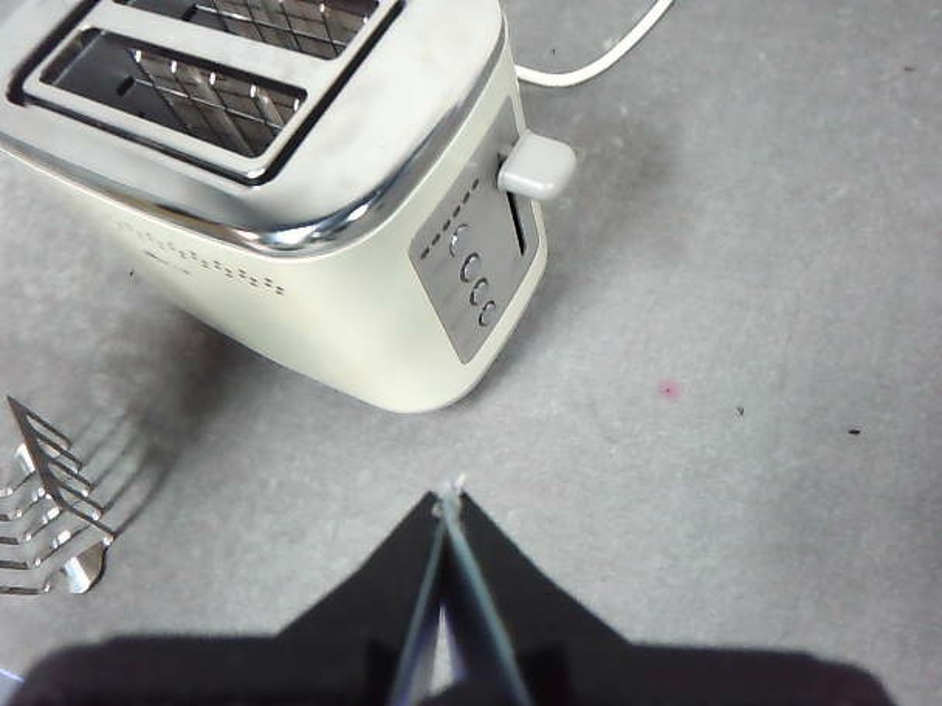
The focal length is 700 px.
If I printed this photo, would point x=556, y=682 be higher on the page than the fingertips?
no

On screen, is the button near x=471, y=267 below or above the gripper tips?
above

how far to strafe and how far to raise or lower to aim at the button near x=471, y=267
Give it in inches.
0.3 inches to the right, then 0.0 inches up

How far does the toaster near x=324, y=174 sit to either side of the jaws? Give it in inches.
1.9 inches to the left

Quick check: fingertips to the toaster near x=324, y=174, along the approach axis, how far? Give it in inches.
5.8 inches

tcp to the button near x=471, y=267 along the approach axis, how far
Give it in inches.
7.8 inches

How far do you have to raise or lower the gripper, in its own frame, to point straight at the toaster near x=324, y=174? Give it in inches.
1.8 inches up

